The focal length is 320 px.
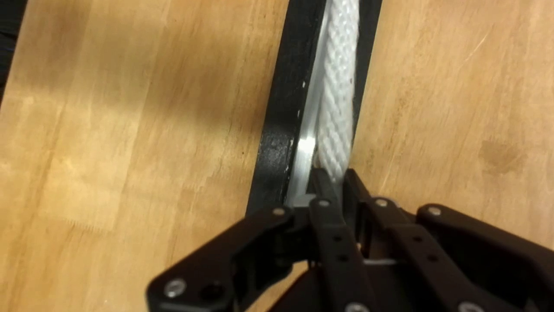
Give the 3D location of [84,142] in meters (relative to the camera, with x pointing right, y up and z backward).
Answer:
(-0.187, 0.015, -0.308)

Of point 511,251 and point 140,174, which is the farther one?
point 140,174

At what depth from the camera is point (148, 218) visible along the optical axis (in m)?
0.301

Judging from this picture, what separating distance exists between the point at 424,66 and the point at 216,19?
0.641 ft

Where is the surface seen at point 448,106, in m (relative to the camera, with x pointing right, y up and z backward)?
(0.150, 0.045, -0.280)

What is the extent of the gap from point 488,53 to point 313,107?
6.81 inches

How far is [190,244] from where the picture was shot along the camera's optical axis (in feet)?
0.975

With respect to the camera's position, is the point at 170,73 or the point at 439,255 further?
the point at 170,73

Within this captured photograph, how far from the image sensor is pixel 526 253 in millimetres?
97

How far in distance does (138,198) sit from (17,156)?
0.429 ft

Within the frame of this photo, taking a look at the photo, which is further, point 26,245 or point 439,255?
point 26,245

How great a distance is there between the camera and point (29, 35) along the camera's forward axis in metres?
0.315

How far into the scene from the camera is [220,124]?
29.7 centimetres

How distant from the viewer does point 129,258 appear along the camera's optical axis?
0.990 feet

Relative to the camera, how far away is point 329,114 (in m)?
0.162

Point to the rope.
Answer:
[338, 99]

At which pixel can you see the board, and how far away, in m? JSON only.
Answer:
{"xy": [279, 117], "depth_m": 0.235}

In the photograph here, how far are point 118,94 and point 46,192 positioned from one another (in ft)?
0.391

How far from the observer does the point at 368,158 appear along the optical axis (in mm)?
285
